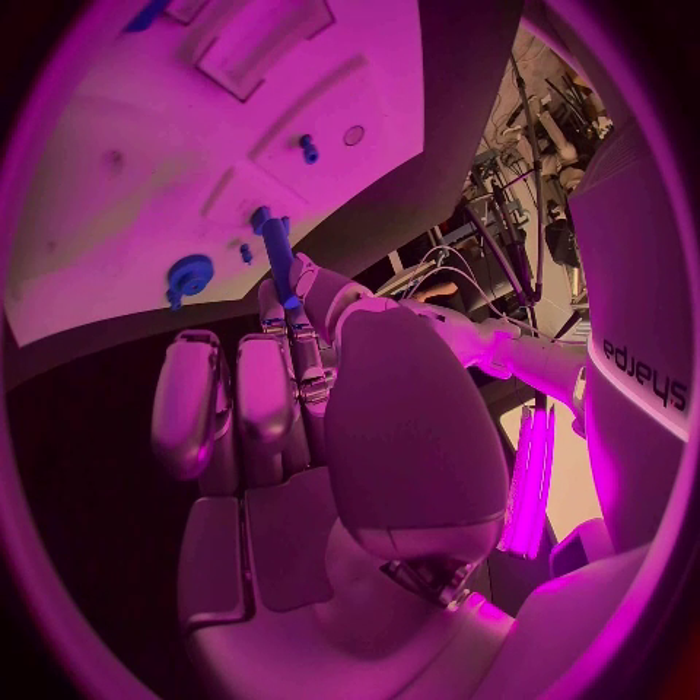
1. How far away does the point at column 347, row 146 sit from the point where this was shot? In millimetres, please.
161
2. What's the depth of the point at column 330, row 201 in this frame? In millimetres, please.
245
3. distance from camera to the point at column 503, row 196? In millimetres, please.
460
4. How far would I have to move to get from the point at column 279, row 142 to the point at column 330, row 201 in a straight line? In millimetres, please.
129
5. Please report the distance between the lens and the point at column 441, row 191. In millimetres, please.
359
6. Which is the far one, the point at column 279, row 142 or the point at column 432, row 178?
point at column 432, row 178
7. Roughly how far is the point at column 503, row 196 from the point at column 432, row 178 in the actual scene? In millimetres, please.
445
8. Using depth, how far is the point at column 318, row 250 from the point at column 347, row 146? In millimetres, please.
222
